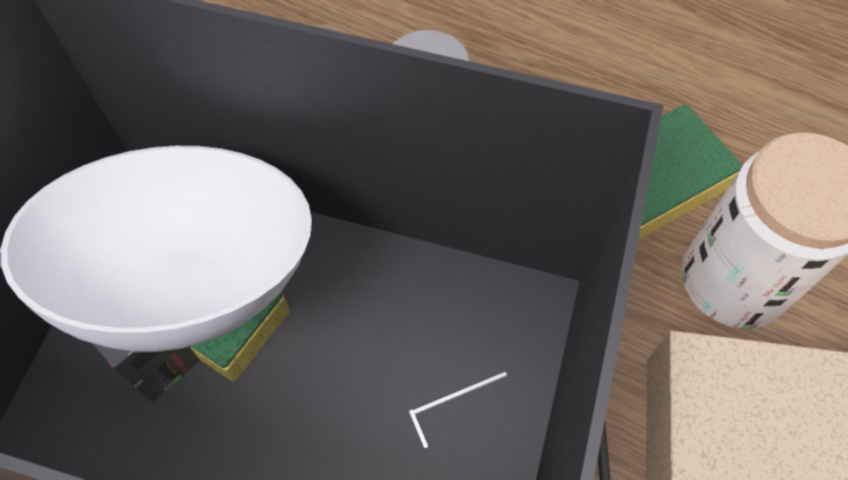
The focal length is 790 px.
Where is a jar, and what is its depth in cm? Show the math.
Pixel: (772, 232)
Edge pixels: (723, 195), (832, 267)
Apparent size = sqrt((832 - 723)^2 + (267 - 195)^2) = 131 px
True size: about 7.8 cm
Distance = focal length * true size / apparent size = 790 * 7.8 / 131 = 47.0 cm
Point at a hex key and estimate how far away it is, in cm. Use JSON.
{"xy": [446, 399], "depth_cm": 55.5}
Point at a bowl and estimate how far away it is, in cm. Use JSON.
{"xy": [157, 246], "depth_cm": 51.9}
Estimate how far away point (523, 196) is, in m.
0.516
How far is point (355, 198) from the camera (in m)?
0.586
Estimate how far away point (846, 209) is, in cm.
46.5
